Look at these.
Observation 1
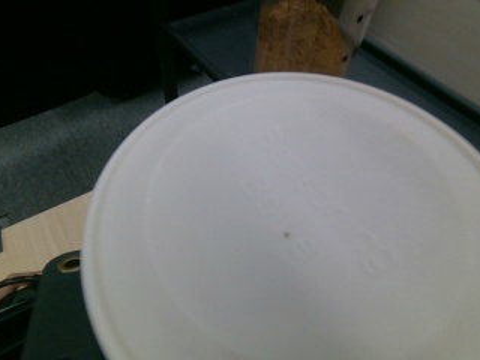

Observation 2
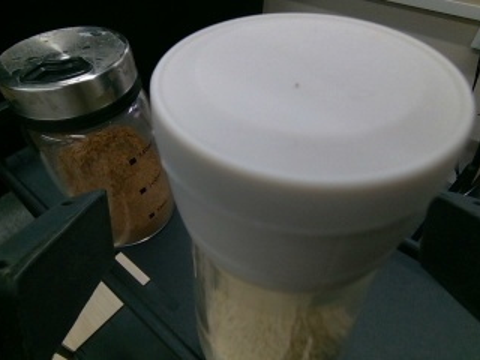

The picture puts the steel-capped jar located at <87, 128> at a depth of 0.5 feet.
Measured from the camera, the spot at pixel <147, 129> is 0.5 feet away.
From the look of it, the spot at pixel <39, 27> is 3.5 feet from the camera.
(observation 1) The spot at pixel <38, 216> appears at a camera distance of 1.6 feet.
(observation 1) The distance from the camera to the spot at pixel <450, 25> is 4.3 feet.
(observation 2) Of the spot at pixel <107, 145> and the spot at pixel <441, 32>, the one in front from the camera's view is the spot at pixel <107, 145>.
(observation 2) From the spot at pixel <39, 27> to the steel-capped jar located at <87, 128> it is 3.9 feet.
